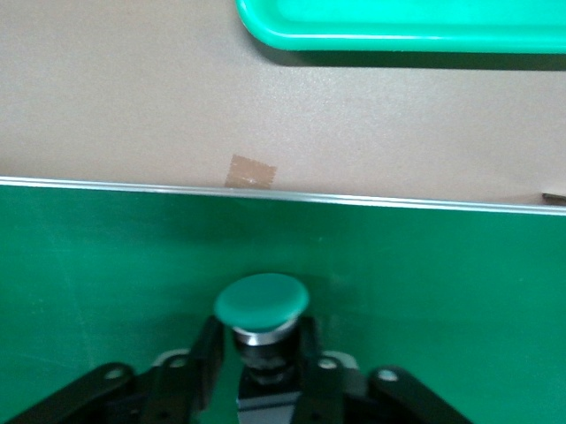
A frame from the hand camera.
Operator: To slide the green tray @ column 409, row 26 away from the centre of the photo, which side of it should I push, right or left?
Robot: left
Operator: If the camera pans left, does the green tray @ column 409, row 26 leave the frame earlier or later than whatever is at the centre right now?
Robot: earlier
